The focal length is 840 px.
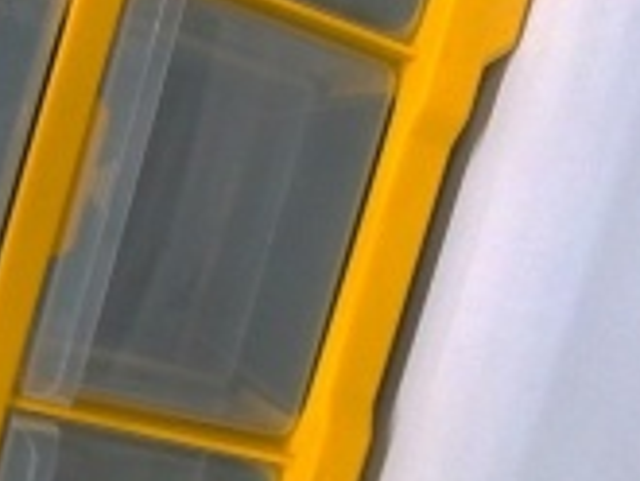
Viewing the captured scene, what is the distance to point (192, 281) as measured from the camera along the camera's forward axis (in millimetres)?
233

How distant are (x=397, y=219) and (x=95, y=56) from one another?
9.5cm

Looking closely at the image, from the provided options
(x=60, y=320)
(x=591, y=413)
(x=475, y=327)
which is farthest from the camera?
(x=475, y=327)

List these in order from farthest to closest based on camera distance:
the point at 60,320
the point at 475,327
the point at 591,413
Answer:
the point at 475,327
the point at 60,320
the point at 591,413

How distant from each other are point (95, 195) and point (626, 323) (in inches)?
4.96

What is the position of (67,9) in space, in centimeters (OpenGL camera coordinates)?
(-6.5, 5.9, -21.1)

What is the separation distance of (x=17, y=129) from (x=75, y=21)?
0.03 meters

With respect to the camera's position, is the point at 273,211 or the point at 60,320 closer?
the point at 60,320

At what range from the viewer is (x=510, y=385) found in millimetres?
210

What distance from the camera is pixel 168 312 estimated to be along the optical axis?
0.758 feet

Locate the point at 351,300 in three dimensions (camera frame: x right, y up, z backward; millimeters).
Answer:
(8, -17, -244)

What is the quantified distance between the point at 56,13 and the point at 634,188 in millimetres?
144

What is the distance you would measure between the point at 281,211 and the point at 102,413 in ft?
0.25

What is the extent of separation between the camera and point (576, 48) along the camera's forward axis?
22.4cm

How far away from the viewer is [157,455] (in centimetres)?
23.2

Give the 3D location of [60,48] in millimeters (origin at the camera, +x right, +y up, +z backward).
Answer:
(-66, 49, -209)

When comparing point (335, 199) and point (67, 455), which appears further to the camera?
point (335, 199)

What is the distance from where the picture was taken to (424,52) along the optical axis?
0.24 meters

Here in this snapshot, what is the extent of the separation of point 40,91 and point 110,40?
2.2 centimetres

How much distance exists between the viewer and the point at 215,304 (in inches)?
9.34

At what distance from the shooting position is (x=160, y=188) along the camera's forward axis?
0.23 metres

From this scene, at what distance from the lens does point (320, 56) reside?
0.794ft

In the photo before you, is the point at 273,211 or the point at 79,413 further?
the point at 273,211
